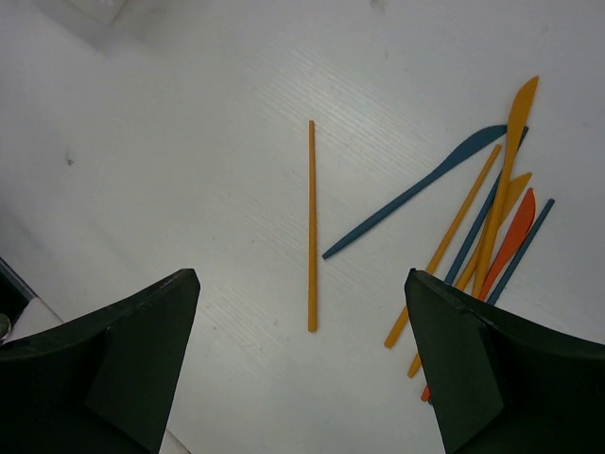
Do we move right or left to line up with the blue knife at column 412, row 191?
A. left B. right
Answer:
B
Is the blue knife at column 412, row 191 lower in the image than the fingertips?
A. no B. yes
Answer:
A
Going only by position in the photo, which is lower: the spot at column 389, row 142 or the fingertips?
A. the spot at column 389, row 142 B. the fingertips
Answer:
B
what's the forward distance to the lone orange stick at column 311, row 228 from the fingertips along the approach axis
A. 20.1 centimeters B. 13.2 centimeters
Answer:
B
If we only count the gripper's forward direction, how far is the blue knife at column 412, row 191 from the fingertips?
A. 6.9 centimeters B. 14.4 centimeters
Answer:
B
